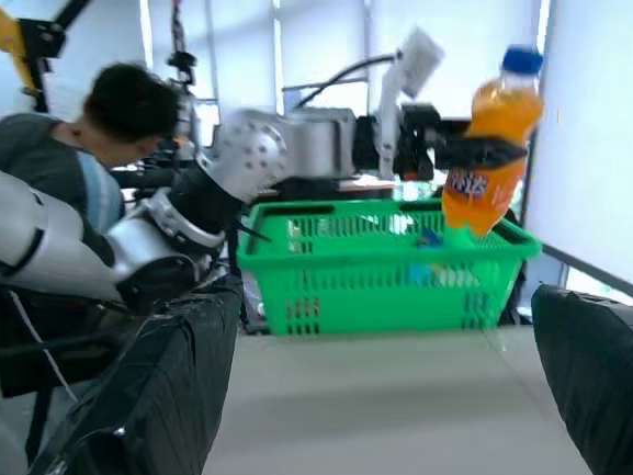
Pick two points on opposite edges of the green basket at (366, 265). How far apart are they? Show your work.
True size ≈ 37.6 cm
Edge pixels: (243, 269), (526, 262)
Size in pixels = √((526 - 243)² + (269 - 262)²) = 283 px
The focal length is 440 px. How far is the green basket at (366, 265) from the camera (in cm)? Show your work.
Depth = focal length × true size / size in pixels = 440 × 37.6 / 283 = 58.5 cm
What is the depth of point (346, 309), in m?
0.599
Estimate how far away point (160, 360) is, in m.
0.063
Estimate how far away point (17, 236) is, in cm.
29.8
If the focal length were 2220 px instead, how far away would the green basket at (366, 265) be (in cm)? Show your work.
Depth = focal length × true size / size in pixels = 2220 × 37.6 / 283 = 295.0 cm
